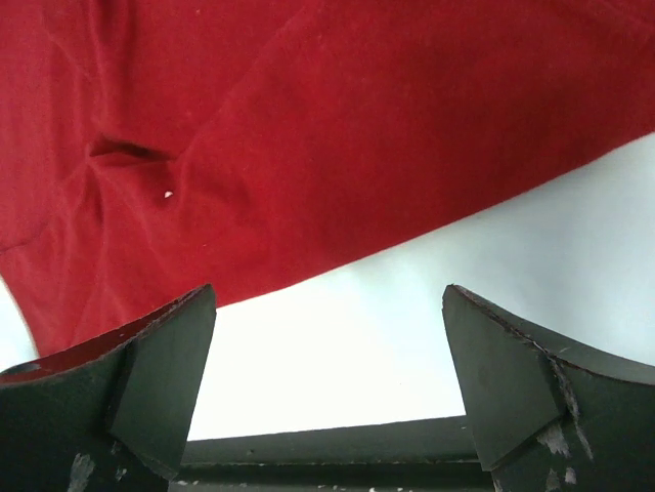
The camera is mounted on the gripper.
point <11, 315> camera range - 50.8 cm
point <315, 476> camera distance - 27.2 cm
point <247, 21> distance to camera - 18.5 cm
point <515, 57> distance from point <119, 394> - 15.1 cm
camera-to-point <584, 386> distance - 6.6 cm
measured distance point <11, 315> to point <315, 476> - 46.9 cm
